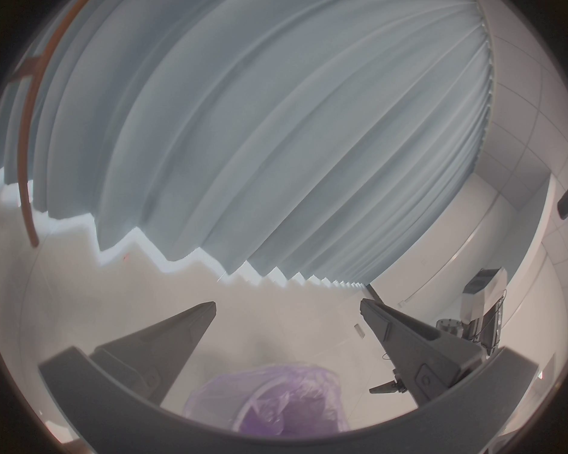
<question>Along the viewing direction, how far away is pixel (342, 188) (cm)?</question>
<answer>About 53.6 centimeters from the camera.</answer>
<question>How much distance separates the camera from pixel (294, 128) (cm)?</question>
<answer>The camera is 39.5 centimeters from pixel (294, 128).</answer>
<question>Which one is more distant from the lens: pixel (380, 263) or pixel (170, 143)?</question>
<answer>It would be pixel (380, 263).</answer>
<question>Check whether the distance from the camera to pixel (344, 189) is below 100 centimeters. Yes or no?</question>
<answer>yes</answer>
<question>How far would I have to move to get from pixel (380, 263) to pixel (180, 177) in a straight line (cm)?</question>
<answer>Somewhere around 206.4 centimeters.</answer>
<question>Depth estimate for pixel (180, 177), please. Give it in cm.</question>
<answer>That's 33.3 centimeters.</answer>
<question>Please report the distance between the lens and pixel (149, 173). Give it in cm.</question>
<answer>It's about 29.0 centimeters away.</answer>
